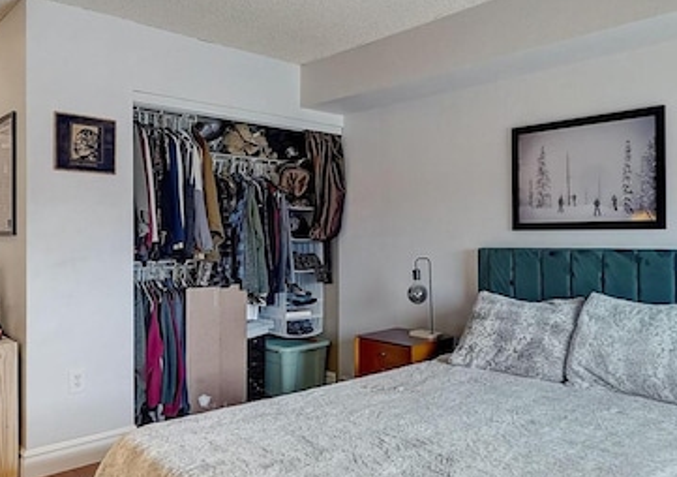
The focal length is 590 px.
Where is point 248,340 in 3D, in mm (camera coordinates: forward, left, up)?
(4407, 648, -760)

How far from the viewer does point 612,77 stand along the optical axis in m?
2.91

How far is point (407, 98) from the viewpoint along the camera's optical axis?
3919 millimetres

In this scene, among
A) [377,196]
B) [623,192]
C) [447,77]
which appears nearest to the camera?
[623,192]

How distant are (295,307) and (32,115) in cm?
217

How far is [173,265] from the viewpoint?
4.08 m

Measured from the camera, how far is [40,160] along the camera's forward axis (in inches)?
124

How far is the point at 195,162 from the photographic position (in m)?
3.77

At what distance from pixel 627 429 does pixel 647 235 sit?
124 centimetres

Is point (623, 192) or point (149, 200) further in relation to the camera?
point (149, 200)

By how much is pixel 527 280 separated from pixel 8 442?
110 inches

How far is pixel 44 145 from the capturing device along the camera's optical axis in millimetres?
3152

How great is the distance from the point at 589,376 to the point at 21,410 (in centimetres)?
279

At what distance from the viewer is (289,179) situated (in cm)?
435

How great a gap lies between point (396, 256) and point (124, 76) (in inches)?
79.4

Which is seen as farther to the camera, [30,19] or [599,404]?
[30,19]

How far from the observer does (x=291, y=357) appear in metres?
4.23

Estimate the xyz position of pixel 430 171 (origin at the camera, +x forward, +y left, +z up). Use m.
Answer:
(3.85, -0.62, 0.44)

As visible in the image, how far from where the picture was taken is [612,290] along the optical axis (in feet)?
9.19

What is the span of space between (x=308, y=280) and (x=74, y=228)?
1.89 meters

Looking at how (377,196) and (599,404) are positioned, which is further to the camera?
(377,196)

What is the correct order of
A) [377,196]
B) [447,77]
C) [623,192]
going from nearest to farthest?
1. [623,192]
2. [447,77]
3. [377,196]

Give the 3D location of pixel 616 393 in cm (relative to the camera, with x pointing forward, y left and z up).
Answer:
(229, -114, -63)
